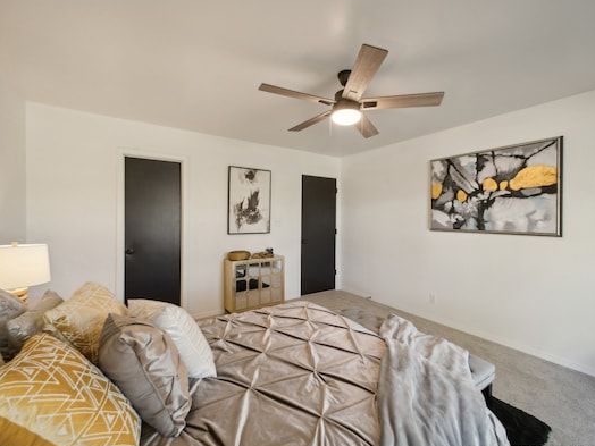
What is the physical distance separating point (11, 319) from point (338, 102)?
7.06 ft

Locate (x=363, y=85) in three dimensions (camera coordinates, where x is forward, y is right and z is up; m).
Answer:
(1.76, 0.44, 0.90)

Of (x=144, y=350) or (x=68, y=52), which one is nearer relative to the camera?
(x=144, y=350)

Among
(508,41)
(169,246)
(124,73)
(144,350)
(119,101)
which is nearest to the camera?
(144,350)

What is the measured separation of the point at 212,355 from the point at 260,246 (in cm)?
276

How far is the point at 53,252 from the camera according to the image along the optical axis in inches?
115

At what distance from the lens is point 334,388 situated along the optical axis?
124 centimetres

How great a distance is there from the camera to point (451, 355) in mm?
1514

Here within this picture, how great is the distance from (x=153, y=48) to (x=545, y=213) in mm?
3574

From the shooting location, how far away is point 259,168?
409 centimetres

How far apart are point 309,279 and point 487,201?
285 centimetres

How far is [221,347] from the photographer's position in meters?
1.60

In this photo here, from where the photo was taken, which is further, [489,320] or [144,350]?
[489,320]

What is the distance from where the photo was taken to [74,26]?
168 centimetres

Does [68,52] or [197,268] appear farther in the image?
[197,268]

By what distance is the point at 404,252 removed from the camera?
12.6 feet

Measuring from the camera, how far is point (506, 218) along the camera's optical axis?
276 centimetres

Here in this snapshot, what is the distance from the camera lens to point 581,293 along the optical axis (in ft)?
7.61

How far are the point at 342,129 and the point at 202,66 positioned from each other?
6.08 ft

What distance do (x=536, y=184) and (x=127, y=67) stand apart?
12.2 ft

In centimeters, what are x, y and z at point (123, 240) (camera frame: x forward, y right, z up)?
(323, -202, -20)

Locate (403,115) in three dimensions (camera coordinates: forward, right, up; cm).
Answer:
(287, 115, 116)

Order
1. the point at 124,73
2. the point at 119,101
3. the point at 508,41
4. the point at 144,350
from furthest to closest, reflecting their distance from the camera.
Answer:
the point at 119,101
the point at 124,73
the point at 508,41
the point at 144,350
